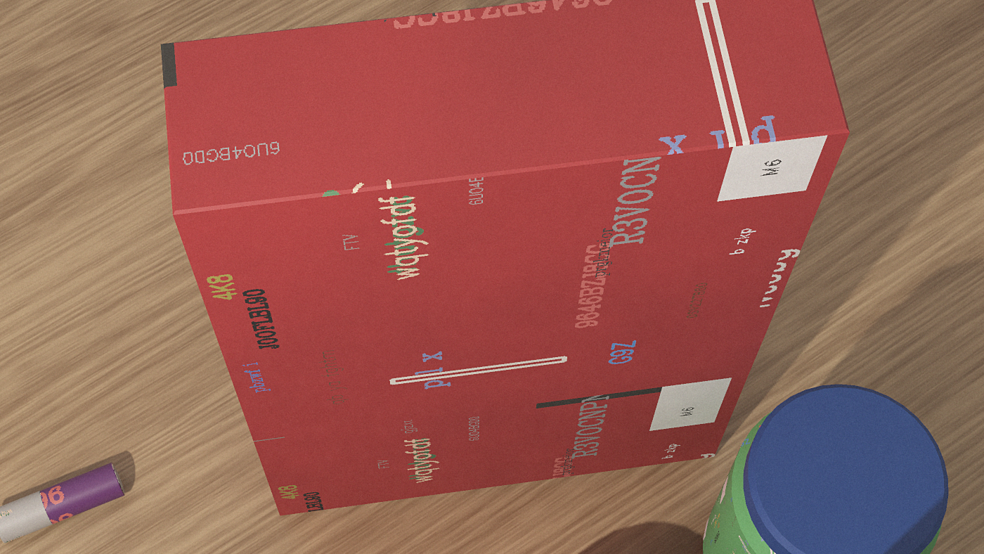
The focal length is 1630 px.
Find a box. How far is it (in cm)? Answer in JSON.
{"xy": [497, 232], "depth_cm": 45.4}
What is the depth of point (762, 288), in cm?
51.7
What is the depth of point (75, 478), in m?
0.649
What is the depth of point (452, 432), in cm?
59.5
